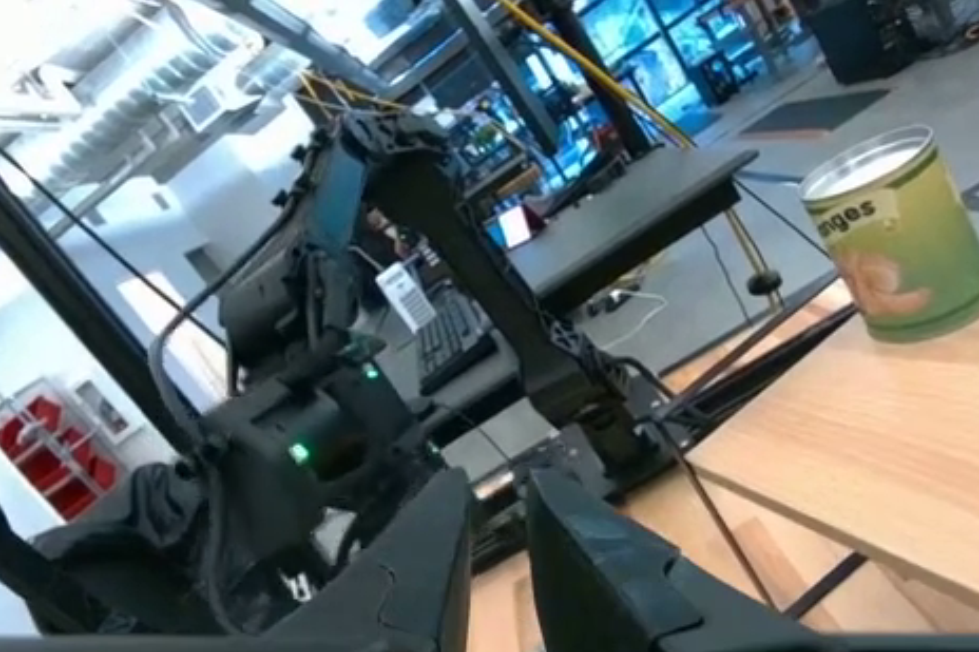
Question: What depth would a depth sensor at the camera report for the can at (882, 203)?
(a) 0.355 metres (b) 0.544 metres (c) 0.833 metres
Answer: a

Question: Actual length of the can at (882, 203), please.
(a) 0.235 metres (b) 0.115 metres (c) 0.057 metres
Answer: b

